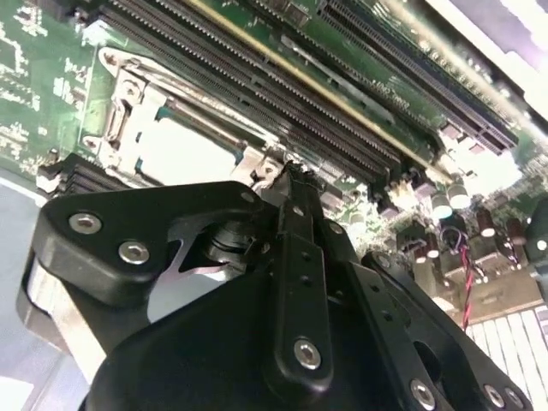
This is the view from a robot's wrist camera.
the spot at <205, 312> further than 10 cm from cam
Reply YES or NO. NO
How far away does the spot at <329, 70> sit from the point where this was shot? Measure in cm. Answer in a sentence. The camera is separated from the spot at <329, 70> by 12.5 cm.
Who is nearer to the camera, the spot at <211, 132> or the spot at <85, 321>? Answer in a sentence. Of the spot at <211, 132> and the spot at <85, 321>, the camera is closer to the spot at <85, 321>.
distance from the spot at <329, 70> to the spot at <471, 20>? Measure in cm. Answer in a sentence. The direct distance between the spot at <329, 70> and the spot at <471, 20> works out to 8.1 cm.
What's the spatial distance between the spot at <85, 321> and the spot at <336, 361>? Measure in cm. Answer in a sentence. The distance of the spot at <85, 321> from the spot at <336, 361> is about 5.1 cm.
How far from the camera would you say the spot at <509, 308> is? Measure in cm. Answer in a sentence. From where the picture was taken, the spot at <509, 308> is about 16.1 cm away.
